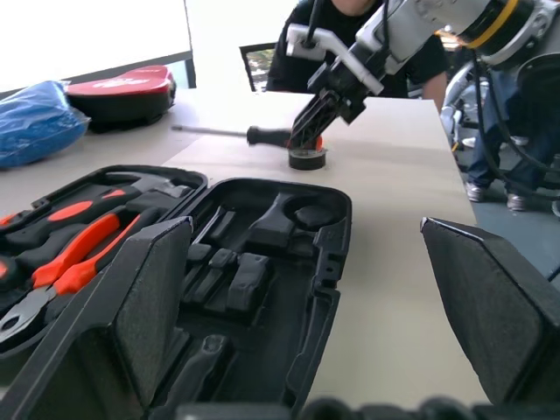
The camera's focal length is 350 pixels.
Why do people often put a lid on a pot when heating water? A lid keeps the heat in, so the water boils sooner.
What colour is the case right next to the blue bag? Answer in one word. Red
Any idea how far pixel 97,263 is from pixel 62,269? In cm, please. Around 2.6 cm
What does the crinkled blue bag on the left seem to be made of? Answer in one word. Plastic
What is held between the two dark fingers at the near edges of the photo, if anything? Nothing, they are open
